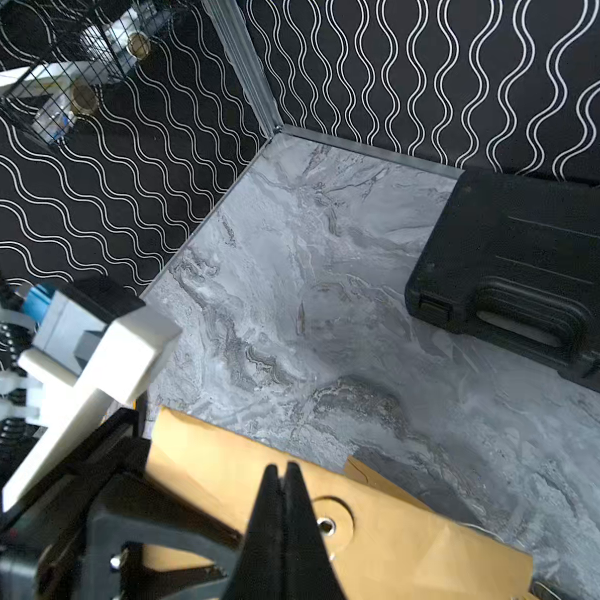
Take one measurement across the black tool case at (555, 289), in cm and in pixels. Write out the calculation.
Actual size ~ 18.9 cm
Edge pixels: (538, 361), (581, 186)
Size in the image = sqrt((581 - 538)**2 + (361 - 186)**2) = 180 px
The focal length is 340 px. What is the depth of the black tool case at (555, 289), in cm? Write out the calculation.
Depth = focal length * actual size / size in the image = 340 * 18.9 / 180 = 35.7 cm
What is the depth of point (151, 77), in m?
0.559
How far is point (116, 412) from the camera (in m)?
0.183
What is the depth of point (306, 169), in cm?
63.3
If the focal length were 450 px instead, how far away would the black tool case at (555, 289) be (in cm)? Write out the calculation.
Depth = focal length * actual size / size in the image = 450 * 18.9 / 180 = 47.2 cm
